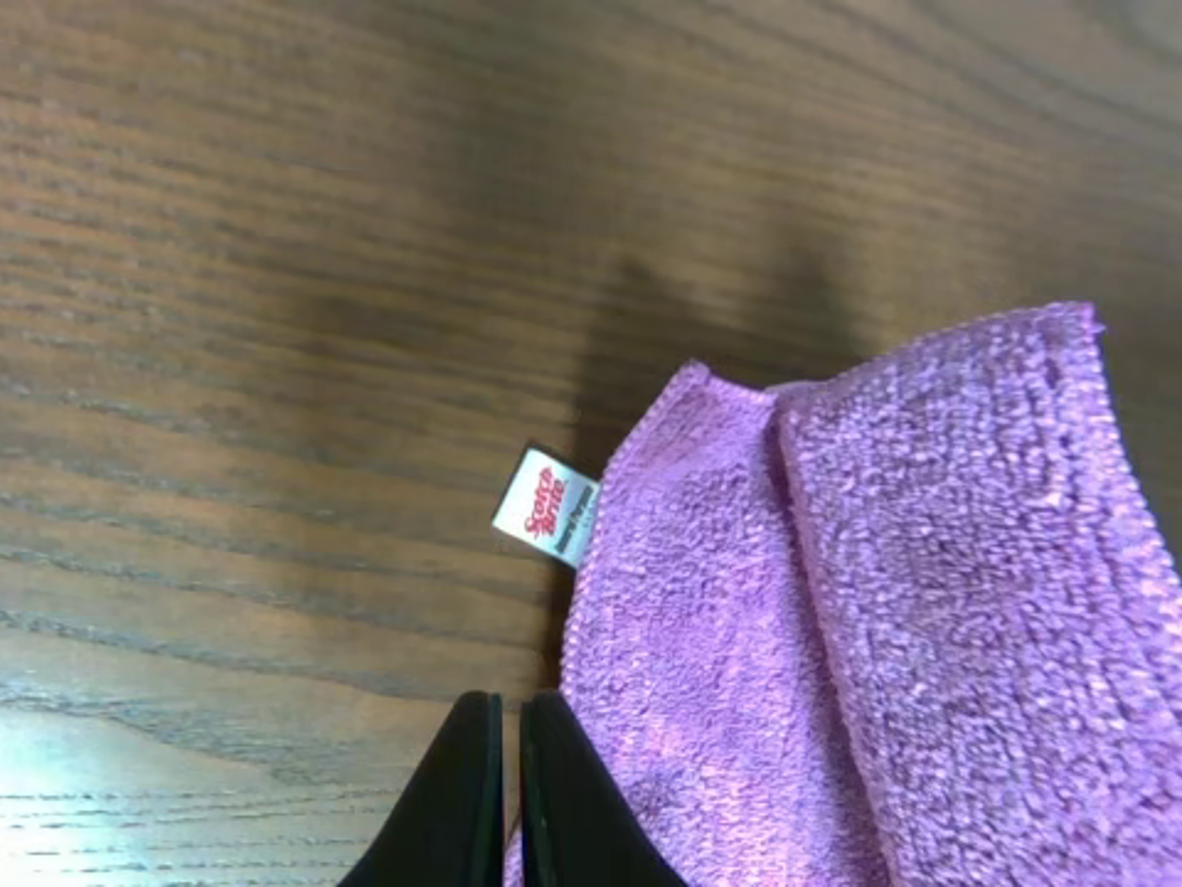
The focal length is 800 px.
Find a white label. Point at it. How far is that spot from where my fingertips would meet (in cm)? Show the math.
Where the fingertips would meet: at (490, 728), depth ≈ 9.5 cm
White label: at (545, 516), depth ≈ 19.2 cm
Ahead = object depth − fingertip depth = 19.2 − 9.5 = 9.7 cm
Right of the fingertips ≈ 1.2 cm
Down from the fingertips ≈ -1.7 cm
Distance = √(ahead² + right² + down²) = √(9.7² + 1.2² + (-1.7)²) = 9.9 cm
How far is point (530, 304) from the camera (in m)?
0.193
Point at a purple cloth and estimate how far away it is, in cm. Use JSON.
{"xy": [850, 580], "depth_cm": 14.8}
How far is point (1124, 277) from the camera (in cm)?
25.4
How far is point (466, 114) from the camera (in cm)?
19.1
